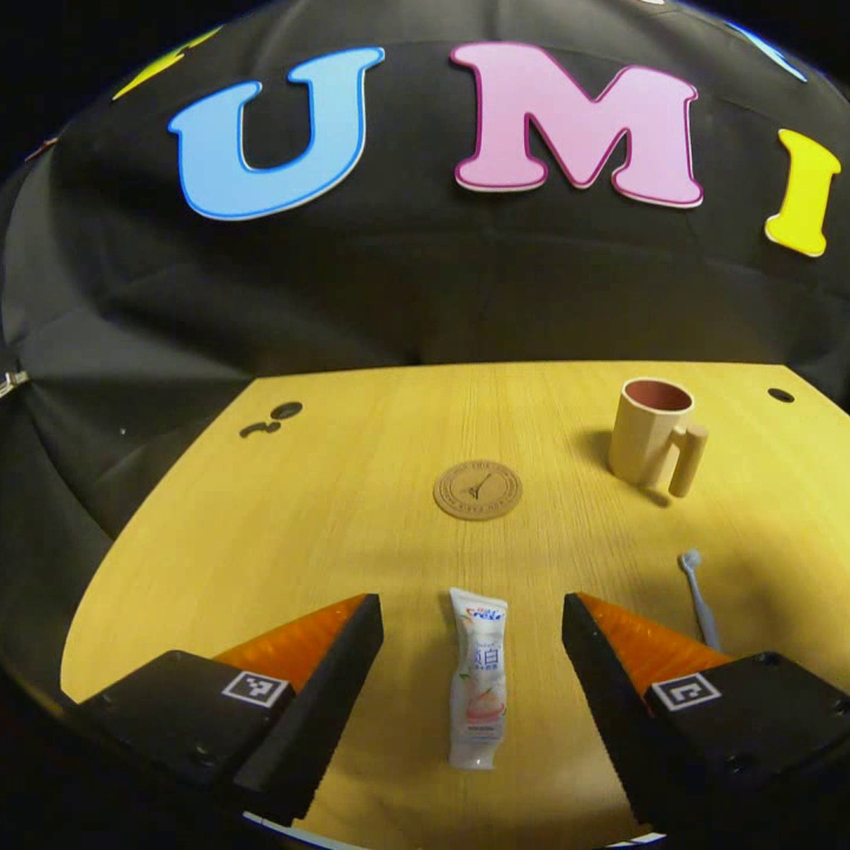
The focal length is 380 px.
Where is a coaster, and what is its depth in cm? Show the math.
Pixel: (478, 489)
Opposite edges: (434, 495), (521, 486)
Span in pixels = √((521 − 434)² + (495 − 486)²) = 87 px
Actual span ≈ 8.8 cm
Depth = focal length × actual span / span in pixels = 380 × 8.8 / 87 = 38.4 cm
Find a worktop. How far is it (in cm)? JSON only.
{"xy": [291, 531], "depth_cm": 33.3}
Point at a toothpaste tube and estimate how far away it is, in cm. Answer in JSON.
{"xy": [478, 679], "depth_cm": 19.9}
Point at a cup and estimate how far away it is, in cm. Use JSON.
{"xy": [652, 431], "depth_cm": 33.6}
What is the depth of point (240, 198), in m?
0.348
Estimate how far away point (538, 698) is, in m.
0.198
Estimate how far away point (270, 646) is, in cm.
9.2
